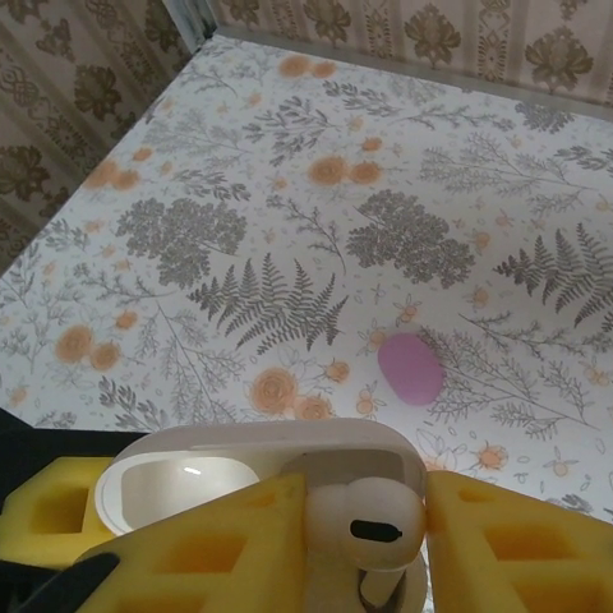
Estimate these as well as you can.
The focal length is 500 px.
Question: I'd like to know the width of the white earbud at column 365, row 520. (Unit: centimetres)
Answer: 2.0 centimetres

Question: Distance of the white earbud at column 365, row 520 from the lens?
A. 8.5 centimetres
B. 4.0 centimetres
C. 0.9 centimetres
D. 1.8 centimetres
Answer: A. 8.5 centimetres

